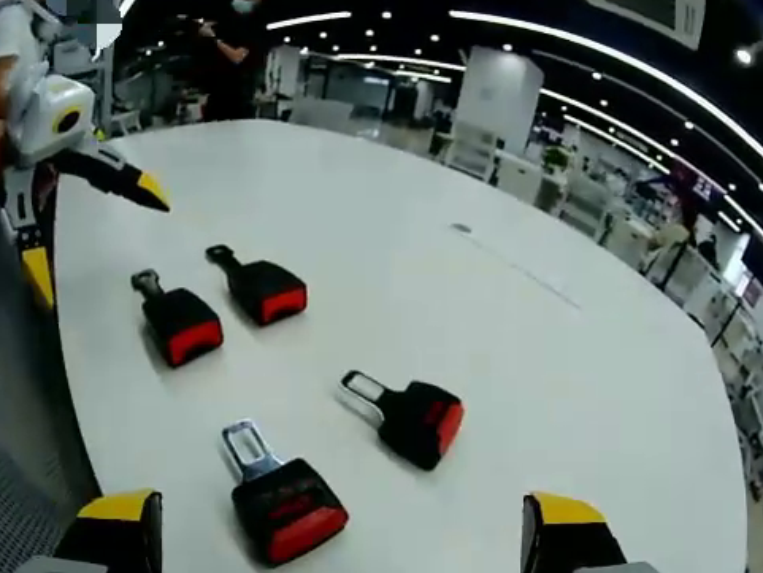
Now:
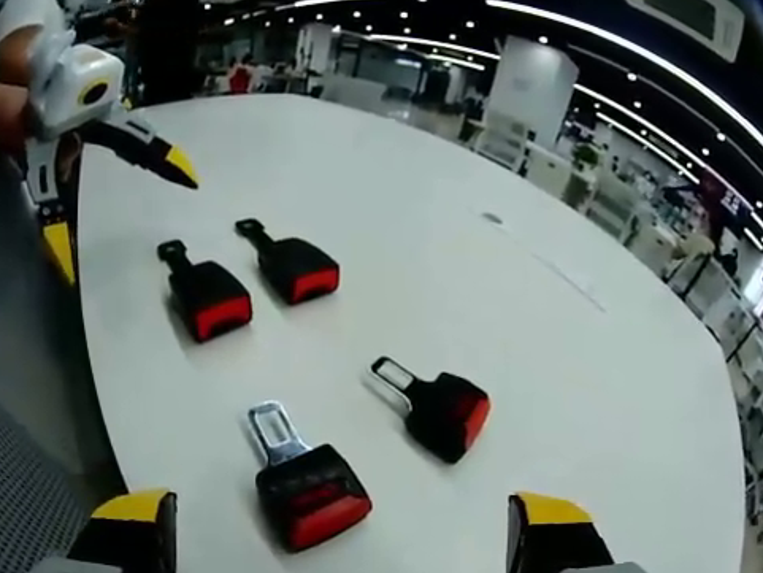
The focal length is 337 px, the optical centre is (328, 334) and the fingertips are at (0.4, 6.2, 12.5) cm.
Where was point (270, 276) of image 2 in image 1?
[240, 300]
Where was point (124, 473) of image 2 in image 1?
[104, 490]
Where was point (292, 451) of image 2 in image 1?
[266, 467]
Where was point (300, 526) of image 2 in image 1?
[277, 539]
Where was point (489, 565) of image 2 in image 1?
[474, 568]
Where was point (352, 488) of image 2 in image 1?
[327, 499]
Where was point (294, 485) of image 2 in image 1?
[269, 498]
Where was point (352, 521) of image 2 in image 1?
[330, 532]
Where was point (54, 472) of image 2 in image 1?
[39, 498]
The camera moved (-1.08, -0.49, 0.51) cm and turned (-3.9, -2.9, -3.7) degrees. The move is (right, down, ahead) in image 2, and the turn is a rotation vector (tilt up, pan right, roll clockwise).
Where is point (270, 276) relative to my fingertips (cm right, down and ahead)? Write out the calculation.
In image 1: (240, 300)
Lens distortion: too large to triangulate
Estimated depth ≈ 29.9 cm
Right of the camera = (x - centre x) × depth / focal length = (270 - 328) × 29.9 / 337 = -5.1 cm
Down from the camera = (y - centre y) × depth / focal length = (276 - 334) × 29.9 / 337 = -5.1 cm
From the fingertips = (right, down, depth) - fingertips = (-5.1, -5.1, 29.9) - (0.4, 6.2, 12.5) = (-5.5, -11.3, 17.4) cm
Between the fingers? no
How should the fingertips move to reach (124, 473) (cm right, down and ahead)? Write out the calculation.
In image 1: (104, 490)
Lens distortion: too large to triangulate
Estimated depth ≈ 16.6 cm
Right of the camera ≈ -12.5 cm
Down from the camera ≈ 8.5 cm
From the fingertips = (right, down, depth) - fingertips = (-12.5, 8.5, 16.6) - (0.4, 6.2, 12.5) = (-12.9, 2.3, 4.1) cm
Between the fingers? no
